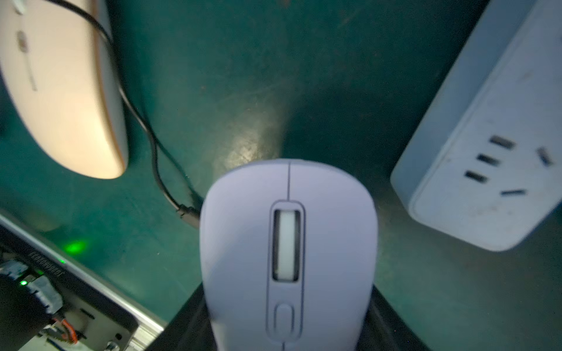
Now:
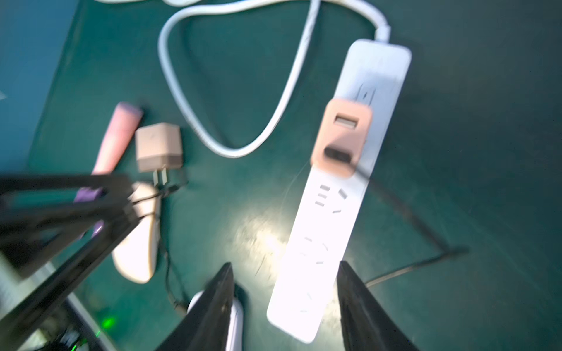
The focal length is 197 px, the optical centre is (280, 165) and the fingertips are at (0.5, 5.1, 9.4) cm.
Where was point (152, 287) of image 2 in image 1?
[132, 189]
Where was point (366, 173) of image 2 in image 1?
out of view
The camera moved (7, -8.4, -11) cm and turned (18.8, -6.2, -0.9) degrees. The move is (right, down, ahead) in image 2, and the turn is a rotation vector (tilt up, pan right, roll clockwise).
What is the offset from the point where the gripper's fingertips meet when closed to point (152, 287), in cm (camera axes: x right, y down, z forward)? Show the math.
Same point in image 1: (132, 189)
Lens distortion: small, but non-square pixels can throw off triangulation
Depth ≈ 24.7 cm
Right of the camera ≈ -16.1 cm
Down from the camera ≈ 14.4 cm
Offset = (right, down, depth) - fingertips = (-16.1, 14.4, 24.7) - (0.5, 5.1, 9.4) = (-16.6, 9.3, 15.3) cm
Between the fingers? no
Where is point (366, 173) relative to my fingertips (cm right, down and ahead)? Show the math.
Same point in image 1: out of view, so can't triangulate
Depth ≈ 14.8 cm
Right of the camera = (x - centre x) * depth / focal length = (366 - 280) * 14.8 / 197 = 6.5 cm
Down from the camera = (y - centre y) * depth / focal length = (173 - 165) * 14.8 / 197 = 0.6 cm
Offset = (right, down, depth) - fingertips = (6.5, 0.6, 14.8) - (0.5, 5.1, 9.4) = (6.0, -4.5, 5.4) cm
Between the fingers? no
